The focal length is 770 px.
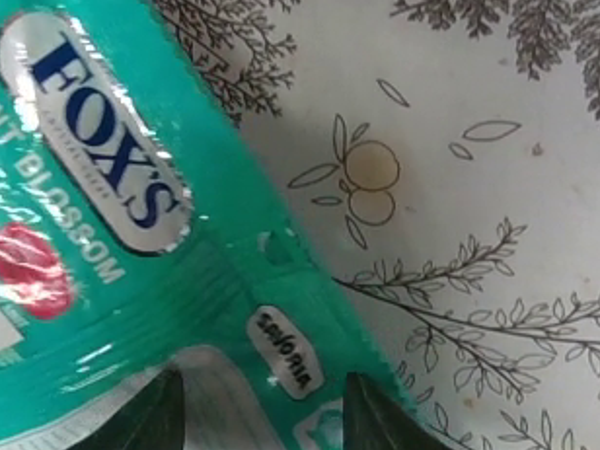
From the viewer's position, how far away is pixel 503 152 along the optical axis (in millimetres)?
135

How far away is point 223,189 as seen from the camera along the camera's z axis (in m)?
0.126

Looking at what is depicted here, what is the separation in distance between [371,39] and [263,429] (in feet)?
0.239

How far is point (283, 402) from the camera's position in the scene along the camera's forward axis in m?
0.139

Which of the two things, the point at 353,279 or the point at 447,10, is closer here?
the point at 447,10

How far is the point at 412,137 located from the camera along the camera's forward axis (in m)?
0.138

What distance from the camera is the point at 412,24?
0.431 ft

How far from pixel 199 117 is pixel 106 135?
15 mm

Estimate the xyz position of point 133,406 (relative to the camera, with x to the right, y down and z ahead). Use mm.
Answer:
(-27, 29, 119)

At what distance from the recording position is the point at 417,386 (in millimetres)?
158

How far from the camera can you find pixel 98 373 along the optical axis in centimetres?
14.0

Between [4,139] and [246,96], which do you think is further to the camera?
[246,96]

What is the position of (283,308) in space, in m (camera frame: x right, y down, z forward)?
(-0.003, 0.015, 0.132)

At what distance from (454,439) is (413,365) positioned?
0.019 metres

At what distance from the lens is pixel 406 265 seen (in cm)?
14.8

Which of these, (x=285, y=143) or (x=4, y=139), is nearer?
(x=4, y=139)

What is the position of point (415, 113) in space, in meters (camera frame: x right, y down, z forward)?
(0.020, -0.019, 0.137)

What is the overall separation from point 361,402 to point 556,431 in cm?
5.2

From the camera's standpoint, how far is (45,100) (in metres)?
0.121

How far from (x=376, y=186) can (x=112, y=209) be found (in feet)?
0.160

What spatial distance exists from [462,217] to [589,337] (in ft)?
0.110
